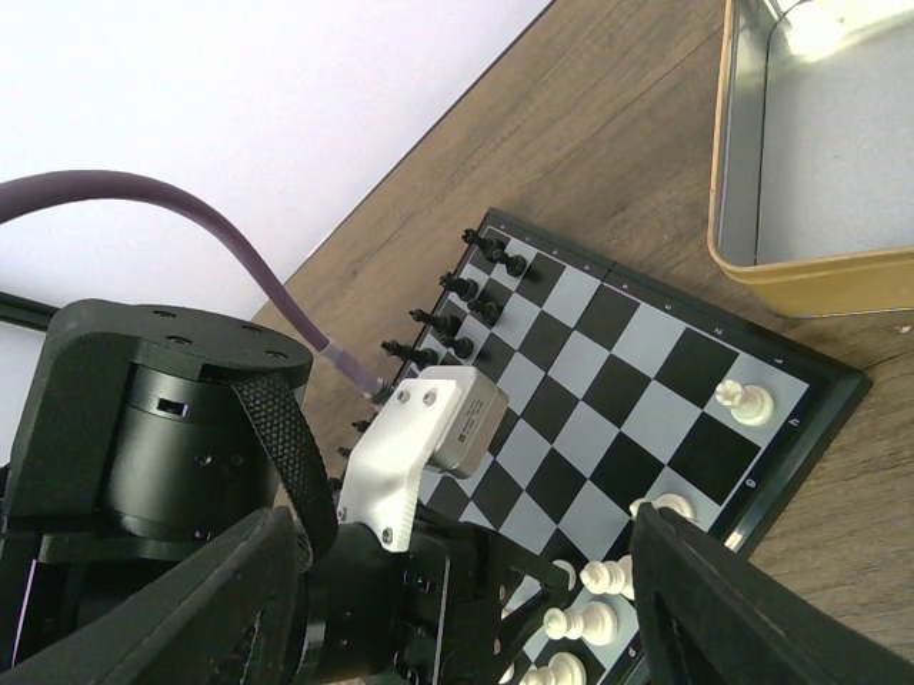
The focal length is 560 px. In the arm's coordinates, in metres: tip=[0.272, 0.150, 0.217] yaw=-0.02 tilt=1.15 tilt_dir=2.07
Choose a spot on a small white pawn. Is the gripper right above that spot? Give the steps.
Small white pawn: pixel (750, 403)
Where the gripper would land: (849, 594)
Error right in the image ≈ -0.008 m
Error up in the image ≈ 0.074 m
Image right, in the arm's axes = (cos(yaw), sin(yaw)) = (cos(-0.02), sin(-0.02)) = (1.000, -0.020)
Image up, in the arm's axes = (-sin(yaw), cos(yaw)) = (0.020, 1.000)
Move = error right · image right + error up · image up = -0.008 · (1.000, -0.020) + 0.074 · (0.020, 1.000) = (-0.007, 0.074) m
New position = tip + move = (0.272, 0.150) + (-0.007, 0.074) = (0.265, 0.224) m
Distance to move = √((-0.007)² + 0.074²) = 0.074 m
Lined up (within 0.02 m)? 0.074 ≥ 0.02, so no
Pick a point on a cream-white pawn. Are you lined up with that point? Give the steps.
Cream-white pawn: pixel (563, 664)
Where the gripper would land: (849, 594)
Error right in the image ≈ -0.120 m
Error up in the image ≈ -0.028 m
Image right, in the arm's axes = (cos(yaw), sin(yaw)) = (cos(-0.02), sin(-0.02)) = (1.000, -0.020)
Image up, in the arm's axes = (-sin(yaw), cos(yaw)) = (0.020, 1.000)
Move = error right · image right + error up · image up = -0.120 · (1.000, -0.020) + (-0.028) · (0.020, 1.000) = (-0.121, -0.026) m
New position = tip + move = (0.272, 0.150) + (-0.121, -0.026) = (0.151, 0.124) m
Distance to move = √((-0.121)² + (-0.026)²) = 0.124 m
Lined up (within 0.02 m)? 0.124 ≥ 0.02, so no
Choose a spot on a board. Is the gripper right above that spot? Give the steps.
Board: pixel (610, 360)
Where the gripper would land: (849, 594)
Error right in the image ≈ -0.077 m
Error up in the image ≈ 0.121 m
Image right, in the arm's axes = (cos(yaw), sin(yaw)) = (cos(-0.02), sin(-0.02)) = (1.000, -0.020)
Image up, in the arm's axes = (-sin(yaw), cos(yaw)) = (0.020, 1.000)
Move = error right · image right + error up · image up = -0.077 · (1.000, -0.020) + 0.121 · (0.020, 1.000) = (-0.075, 0.123) m
New position = tip + move = (0.272, 0.150) + (-0.075, 0.123) = (0.197, 0.273) m
Distance to move = √((-0.075)² + 0.123²) = 0.144 m
Lined up (within 0.02 m)? 0.144 ≥ 0.02, so no
